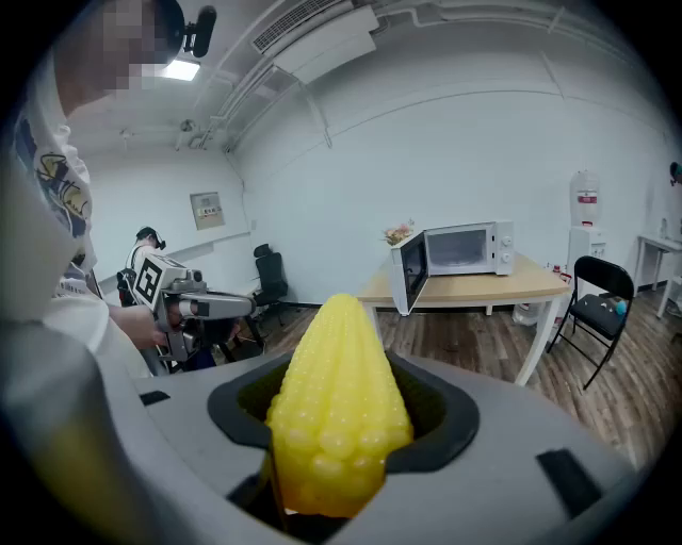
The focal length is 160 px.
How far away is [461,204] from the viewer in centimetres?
113.8

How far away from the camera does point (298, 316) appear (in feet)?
7.68

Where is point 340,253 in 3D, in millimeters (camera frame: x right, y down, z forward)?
(-18, -222, 1924)

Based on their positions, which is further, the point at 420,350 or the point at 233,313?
the point at 420,350

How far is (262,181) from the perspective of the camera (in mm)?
2181

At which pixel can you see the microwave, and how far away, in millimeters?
(460, 248), 653 millimeters

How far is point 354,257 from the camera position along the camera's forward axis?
1.84 metres

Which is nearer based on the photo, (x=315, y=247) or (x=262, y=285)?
(x=315, y=247)

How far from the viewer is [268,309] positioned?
2668 millimetres

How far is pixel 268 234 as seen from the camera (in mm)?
2466

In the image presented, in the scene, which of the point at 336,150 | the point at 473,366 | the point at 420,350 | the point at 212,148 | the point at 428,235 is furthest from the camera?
the point at 212,148

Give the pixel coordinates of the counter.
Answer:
[501,290]

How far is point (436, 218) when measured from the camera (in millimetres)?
1290

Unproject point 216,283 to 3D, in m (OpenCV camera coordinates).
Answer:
(-1.940, 0.177, 2.128)

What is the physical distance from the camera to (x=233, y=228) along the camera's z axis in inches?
94.45

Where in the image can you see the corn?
[339,394]

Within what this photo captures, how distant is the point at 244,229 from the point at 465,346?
3.44 m

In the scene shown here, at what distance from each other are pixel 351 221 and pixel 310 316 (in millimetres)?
1438

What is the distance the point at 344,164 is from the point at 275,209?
1.25 metres

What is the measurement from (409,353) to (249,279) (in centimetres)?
269.6
